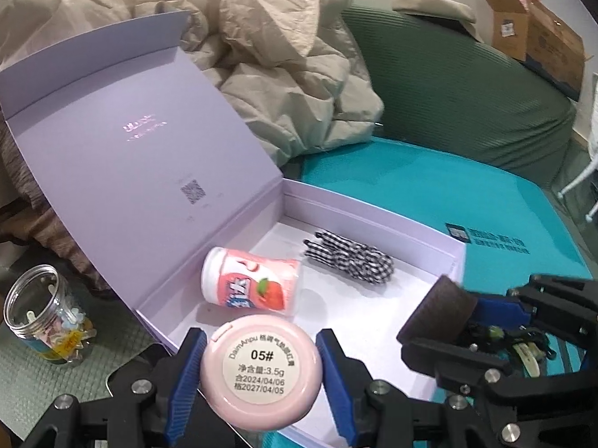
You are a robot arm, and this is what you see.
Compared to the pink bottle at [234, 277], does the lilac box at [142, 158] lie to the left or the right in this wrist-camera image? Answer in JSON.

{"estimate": "left"}

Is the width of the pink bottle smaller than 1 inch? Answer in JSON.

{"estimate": false}

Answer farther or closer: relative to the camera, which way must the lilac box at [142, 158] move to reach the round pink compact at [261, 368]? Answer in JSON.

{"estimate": "closer"}

